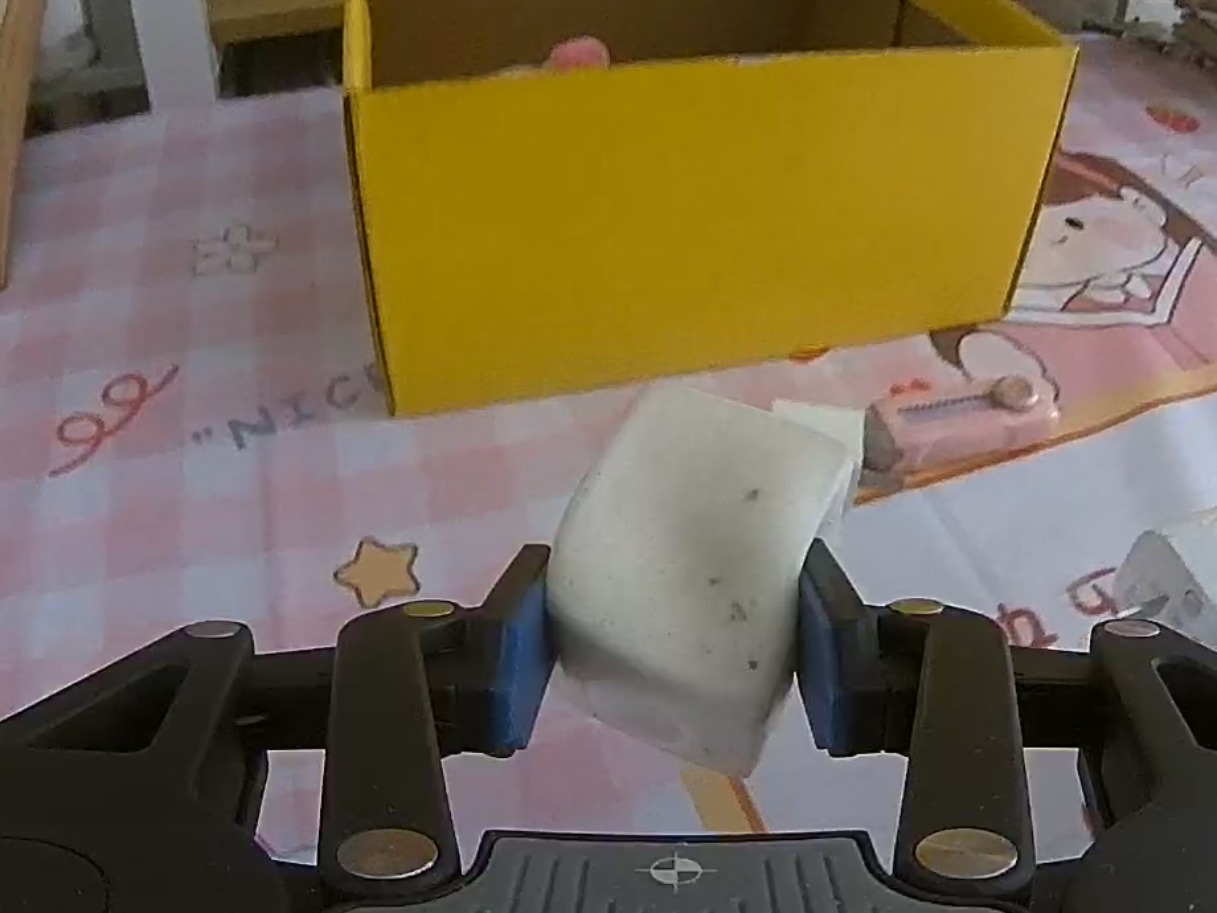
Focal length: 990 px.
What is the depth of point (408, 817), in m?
0.064
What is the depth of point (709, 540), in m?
0.137
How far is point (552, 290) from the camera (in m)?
0.306
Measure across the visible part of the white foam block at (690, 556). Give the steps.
Real span ≈ 5.5 cm
Opposite edges: (636, 739), (738, 401)
Span in the image = √((738 − 636)² + (739 − 401)²) = 353 px
